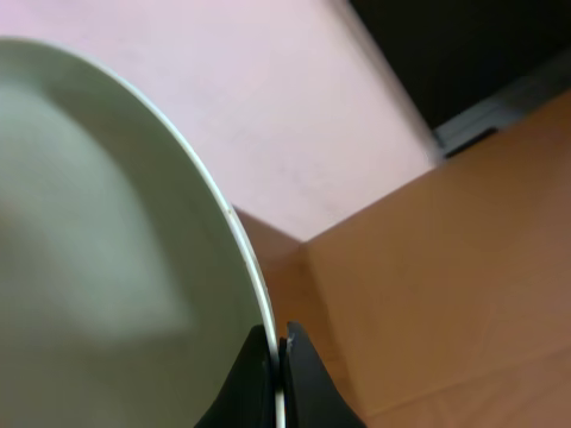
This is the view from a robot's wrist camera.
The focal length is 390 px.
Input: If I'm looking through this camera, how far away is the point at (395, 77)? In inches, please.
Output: 25.8 in or so.
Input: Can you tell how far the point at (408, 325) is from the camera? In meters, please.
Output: Approximately 0.779 m.
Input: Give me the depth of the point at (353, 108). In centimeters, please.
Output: Around 68.2 cm.
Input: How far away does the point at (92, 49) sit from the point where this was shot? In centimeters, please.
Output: I'd estimate 46.0 cm.
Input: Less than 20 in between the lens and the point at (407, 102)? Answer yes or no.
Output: No.
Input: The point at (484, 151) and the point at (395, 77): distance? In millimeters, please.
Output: Straight line: 312 mm.
